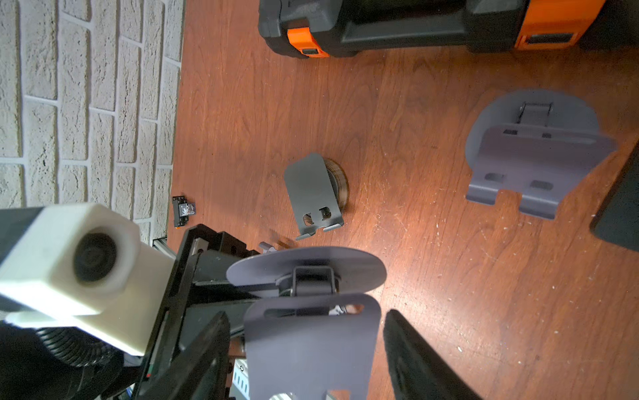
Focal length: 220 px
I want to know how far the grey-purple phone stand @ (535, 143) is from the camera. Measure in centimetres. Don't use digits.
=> fourteen centimetres
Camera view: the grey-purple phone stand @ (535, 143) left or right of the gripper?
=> right
